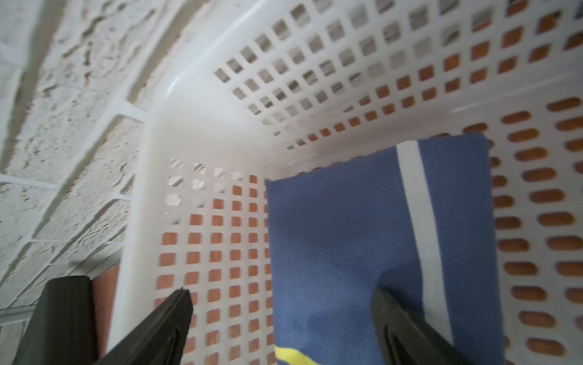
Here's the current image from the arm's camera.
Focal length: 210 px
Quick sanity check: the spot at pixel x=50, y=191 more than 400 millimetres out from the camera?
no
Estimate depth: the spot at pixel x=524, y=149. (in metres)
0.110 metres
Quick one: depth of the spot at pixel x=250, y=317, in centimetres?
14.1 centimetres
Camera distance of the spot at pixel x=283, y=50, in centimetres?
10.7 centimetres
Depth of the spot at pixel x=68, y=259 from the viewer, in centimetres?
37.2 centimetres
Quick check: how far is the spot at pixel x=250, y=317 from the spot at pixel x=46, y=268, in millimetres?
494 millimetres
